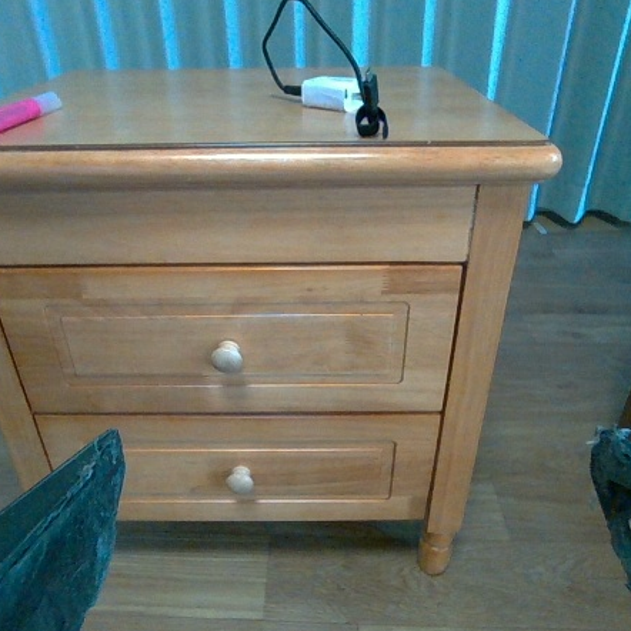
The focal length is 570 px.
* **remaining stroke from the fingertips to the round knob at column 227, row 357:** 30 centimeters
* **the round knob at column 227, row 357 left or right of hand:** Left
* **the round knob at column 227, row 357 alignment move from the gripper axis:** Left: 7 centimeters; down: 18 centimeters
